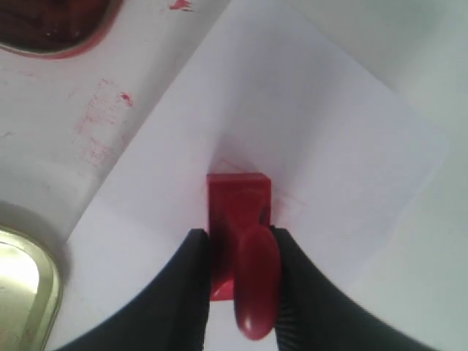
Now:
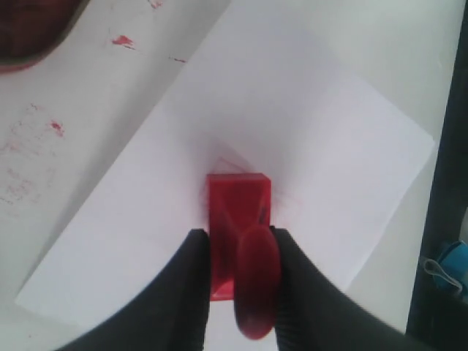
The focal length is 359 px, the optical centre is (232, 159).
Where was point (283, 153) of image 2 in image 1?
[373, 106]
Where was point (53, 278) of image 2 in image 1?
[134, 227]
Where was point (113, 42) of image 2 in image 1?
[171, 7]
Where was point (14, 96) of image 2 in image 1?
[88, 73]
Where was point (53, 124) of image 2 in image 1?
[123, 96]
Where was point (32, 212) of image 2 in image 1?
[113, 173]
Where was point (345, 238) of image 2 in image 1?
[460, 203]
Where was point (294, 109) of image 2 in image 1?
[391, 51]
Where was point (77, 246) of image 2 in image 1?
[152, 201]
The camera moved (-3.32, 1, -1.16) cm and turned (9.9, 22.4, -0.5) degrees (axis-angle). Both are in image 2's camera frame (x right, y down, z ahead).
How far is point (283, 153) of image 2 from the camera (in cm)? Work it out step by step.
Same point in image 1: (373, 106)
Lens distortion: small
With the camera's turn undone = (373, 106) rotated by (-9.9, -22.4, 0.5) degrees = (225, 171)
Disparity in x = 225 - 283 = -58 px
Pixels from centre = 225 - 232 = -7 px
Depth = (focal length · move right - pixels from centre · move ahead) / disparity = (359 · (-3.32) - (-7) · (-1.16)) / (-58) = (-1191.88 - 8.12) / (-58) = -1200 / (-58) = 20.7 cm
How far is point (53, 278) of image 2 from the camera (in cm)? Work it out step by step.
Same point in image 1: (134, 227)
Lens distortion: small
With the camera's turn undone = (134, 227) rotated by (-9.9, -22.4, 0.5) degrees = (-59, 317)
Disparity in x = -59 - 53 = -112 px
Pixels from centre = -59 - 232 = -291 px
Depth = (focal length · move right - pixels from centre · move ahead) / disparity = (359 · (-3.32) - (-291) · (-1.16)) / (-112) = (-1191.88 - 337.56) / (-112) = -1529.44 / (-112) = 13.7 cm
